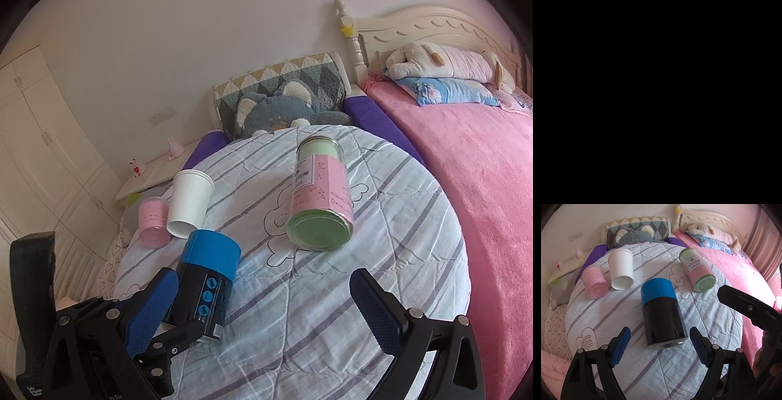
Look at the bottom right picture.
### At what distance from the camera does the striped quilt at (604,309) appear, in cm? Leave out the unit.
17.8

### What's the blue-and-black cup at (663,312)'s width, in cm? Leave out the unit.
5.8

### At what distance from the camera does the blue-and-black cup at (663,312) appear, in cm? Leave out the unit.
12.8

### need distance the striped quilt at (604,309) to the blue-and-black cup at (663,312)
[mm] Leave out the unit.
135

